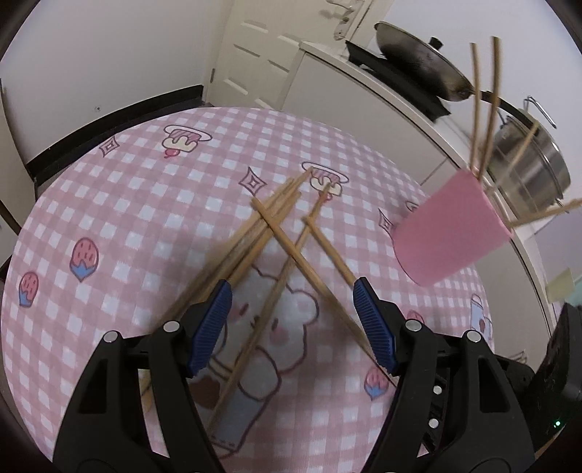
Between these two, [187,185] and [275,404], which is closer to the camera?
[275,404]

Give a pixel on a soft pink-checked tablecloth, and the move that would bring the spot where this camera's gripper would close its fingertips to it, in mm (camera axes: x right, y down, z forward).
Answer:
(119, 203), offset (-132, -51, 3)

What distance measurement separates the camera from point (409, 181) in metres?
0.30

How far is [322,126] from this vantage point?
290 mm

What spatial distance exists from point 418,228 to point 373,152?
164 millimetres

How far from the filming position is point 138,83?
36.03 inches

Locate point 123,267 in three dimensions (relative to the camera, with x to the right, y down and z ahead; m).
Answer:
(-0.110, 0.028, 0.114)

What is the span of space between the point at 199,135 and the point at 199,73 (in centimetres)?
149.6

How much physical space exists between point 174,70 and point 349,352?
5.295 ft

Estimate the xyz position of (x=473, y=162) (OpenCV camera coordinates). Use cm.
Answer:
(15.6, -5.4, 14.2)

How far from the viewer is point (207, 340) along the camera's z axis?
0.08 metres

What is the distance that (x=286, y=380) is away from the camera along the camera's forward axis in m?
0.12

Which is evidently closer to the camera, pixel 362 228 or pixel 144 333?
pixel 144 333

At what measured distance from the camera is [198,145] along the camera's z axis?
19.3 cm

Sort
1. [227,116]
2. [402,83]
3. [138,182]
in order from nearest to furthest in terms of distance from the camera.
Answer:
[138,182], [227,116], [402,83]

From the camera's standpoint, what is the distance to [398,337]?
0.230ft

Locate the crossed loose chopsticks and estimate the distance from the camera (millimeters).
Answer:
(276, 226), 171 millimeters

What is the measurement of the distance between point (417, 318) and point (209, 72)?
1.68 metres

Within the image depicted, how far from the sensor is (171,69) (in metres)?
1.02
